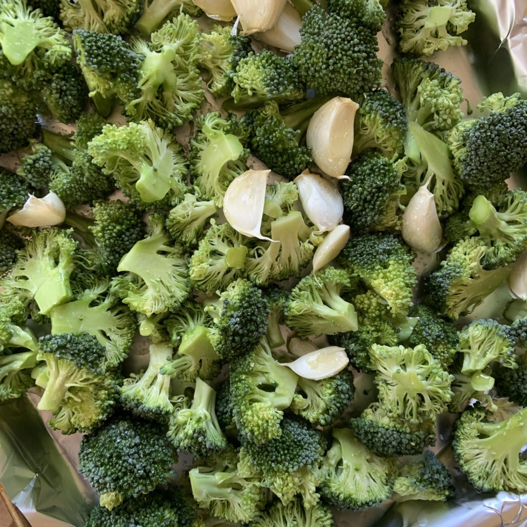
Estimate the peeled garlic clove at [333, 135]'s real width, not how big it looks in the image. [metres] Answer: 0.019
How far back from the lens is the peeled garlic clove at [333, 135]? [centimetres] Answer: 29.6
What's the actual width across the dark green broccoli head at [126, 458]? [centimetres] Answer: 3.8
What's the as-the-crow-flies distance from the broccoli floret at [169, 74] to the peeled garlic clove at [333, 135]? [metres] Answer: 0.074
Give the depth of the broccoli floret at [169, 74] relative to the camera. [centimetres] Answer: 29.1
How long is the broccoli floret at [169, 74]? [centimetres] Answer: 4.8
